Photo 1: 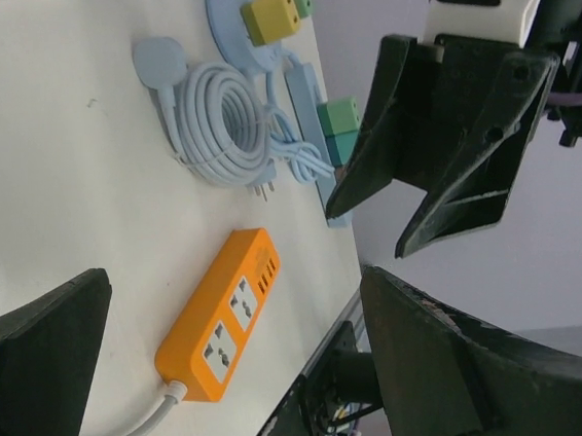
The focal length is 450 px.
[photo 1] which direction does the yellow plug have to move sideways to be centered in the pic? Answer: Right
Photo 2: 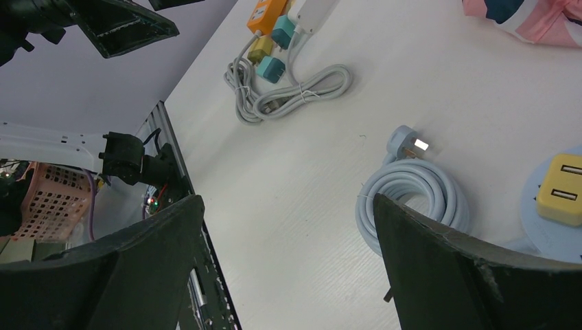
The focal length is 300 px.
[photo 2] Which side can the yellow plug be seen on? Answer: Right
